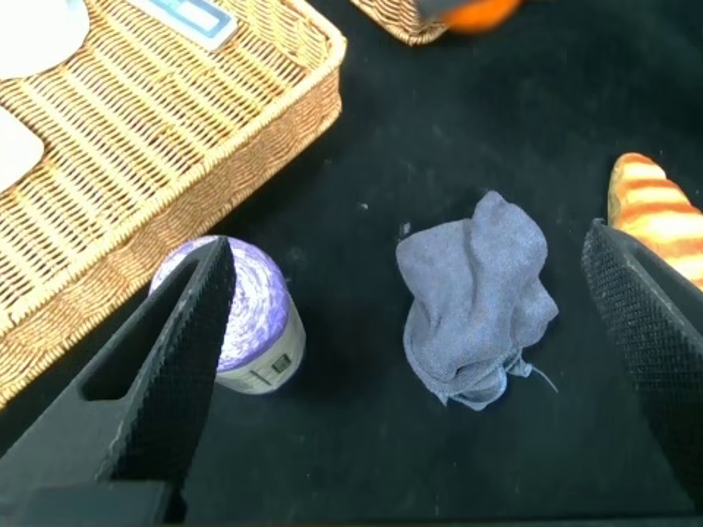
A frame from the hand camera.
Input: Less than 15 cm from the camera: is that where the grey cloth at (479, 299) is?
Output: No
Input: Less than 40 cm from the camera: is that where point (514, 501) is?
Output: Yes
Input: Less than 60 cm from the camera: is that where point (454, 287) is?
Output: Yes
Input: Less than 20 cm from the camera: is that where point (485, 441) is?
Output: No
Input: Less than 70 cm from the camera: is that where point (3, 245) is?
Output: Yes
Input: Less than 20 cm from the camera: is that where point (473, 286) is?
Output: No
